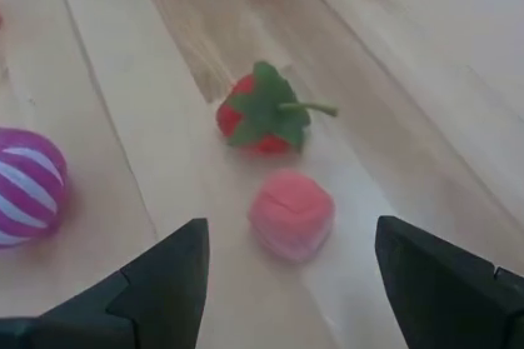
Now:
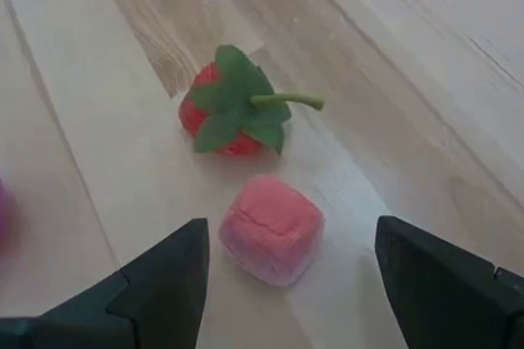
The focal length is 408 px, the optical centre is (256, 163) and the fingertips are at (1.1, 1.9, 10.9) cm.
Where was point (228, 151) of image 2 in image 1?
[257, 149]
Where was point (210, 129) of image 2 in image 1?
[243, 130]
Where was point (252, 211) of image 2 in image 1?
[277, 194]
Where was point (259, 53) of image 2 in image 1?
[287, 68]
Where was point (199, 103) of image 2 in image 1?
[234, 108]
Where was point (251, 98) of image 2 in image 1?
[279, 105]
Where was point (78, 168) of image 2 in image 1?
[127, 158]
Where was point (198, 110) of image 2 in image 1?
[233, 115]
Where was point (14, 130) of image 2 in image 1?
[74, 124]
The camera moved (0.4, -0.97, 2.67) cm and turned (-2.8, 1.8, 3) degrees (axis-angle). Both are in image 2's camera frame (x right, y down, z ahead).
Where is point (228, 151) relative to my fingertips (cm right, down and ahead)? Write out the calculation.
In image 1: (257, 149)
Lens distortion: small
Corrected for the turn = (257, 149) rotated by (2.8, -1.8, -3) degrees = (243, 129)
Parallax in y = 129 - 151 = -22 px
Pixels from centre = 129 - 163 = -34 px
Depth = (focal length × move down - pixels from centre × move ahead) / parallax = (408 × (-0.97) - (-34) × 2.67) / (-22) = (-395.76 - (-90.78)) / (-22) = -304.98 / (-22) = 13.9 cm
Right of the camera = (x - centre x) × depth / focal length = (228 - 256) × 13.9 / 408 = -1.0 cm
Down from the camera = (y - centre y) × depth / focal length = (151 - 163) × 13.9 / 408 = -0.4 cm
Offset = (right, down, depth) - fingertips = (-1.0, -0.4, 13.9) - (1.1, 1.9, 10.9) = (-2.1, -2.3, 3.0) cm
Between the fingers? no
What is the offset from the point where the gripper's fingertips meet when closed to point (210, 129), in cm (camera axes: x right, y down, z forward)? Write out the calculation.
In image 1: (243, 130)
Lens distortion: small
Corrected for the turn = (243, 130) rotated by (2.8, -1.8, -3) degrees = (228, 111)
Parallax in x = 228 - 210 = 18 px
Pixels from centre = 228 - 256 = -28 px
Depth = (focal length × move right - pixels from centre × move ahead) / parallax = (408 × 0.4 - (-28) × 2.67) / 18 = (163.2 - (-74.76)) / 18 = 237.96 / 18 = 13.2 cm
Right of the camera = (x - centre x) × depth / focal length = (210 - 256) × 13.2 / 408 = -1.5 cm
Down from the camera = (y - centre y) × depth / focal length = (129 - 163) × 13.2 / 408 = -1.1 cm
Offset = (right, down, depth) - fingertips = (-1.5, -1.1, 13.2) - (1.1, 1.9, 10.9) = (-2.6, -3.0, 2.3) cm
Between the fingers? no
